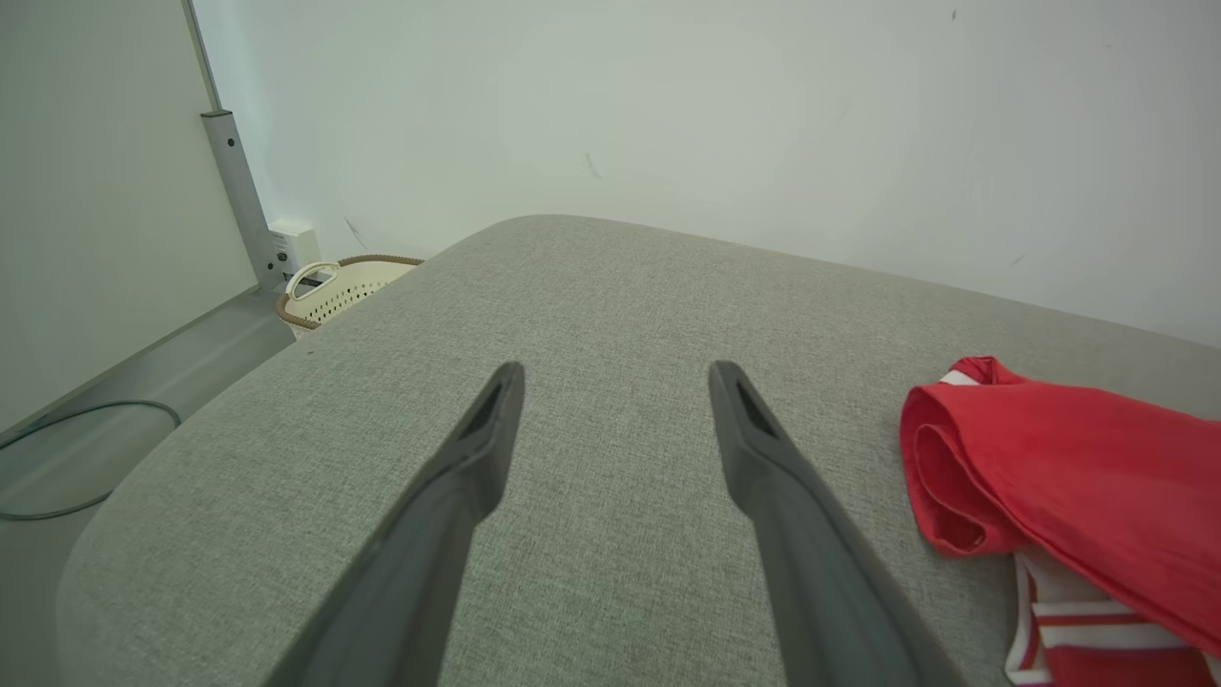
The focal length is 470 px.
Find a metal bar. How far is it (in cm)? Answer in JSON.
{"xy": [217, 120], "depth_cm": 70.2}
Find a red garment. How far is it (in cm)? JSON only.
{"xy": [1070, 468], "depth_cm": 18.1}
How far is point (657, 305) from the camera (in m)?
0.329
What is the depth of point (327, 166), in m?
0.756
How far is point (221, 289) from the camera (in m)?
0.766
